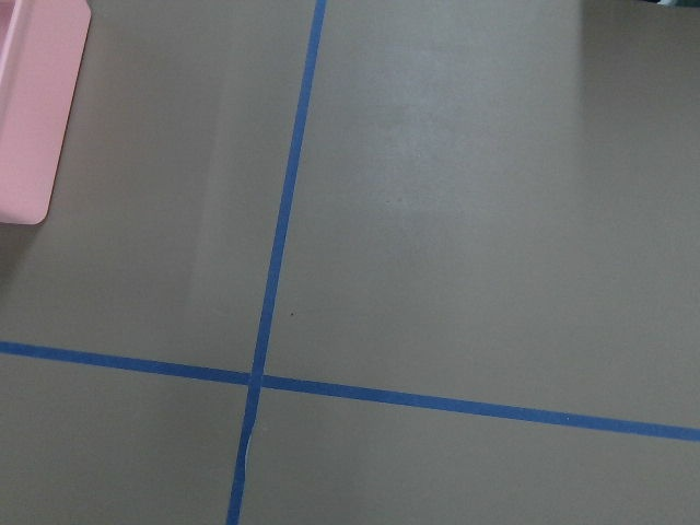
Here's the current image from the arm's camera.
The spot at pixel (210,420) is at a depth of 0.410 m.
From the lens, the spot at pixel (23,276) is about 0.435 m away.
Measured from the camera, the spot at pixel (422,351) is 0.422 m away.
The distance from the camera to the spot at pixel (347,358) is 0.421 m.
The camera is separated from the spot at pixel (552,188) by 0.452 m.
